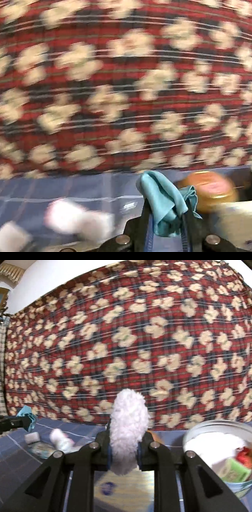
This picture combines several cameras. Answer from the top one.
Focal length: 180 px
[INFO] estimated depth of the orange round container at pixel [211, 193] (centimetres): 29
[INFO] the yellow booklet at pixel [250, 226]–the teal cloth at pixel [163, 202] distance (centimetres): 21
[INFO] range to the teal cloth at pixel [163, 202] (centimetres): 10
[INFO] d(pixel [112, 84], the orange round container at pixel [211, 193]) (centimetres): 28
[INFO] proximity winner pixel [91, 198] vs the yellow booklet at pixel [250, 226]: yellow booklet at pixel [250, 226]
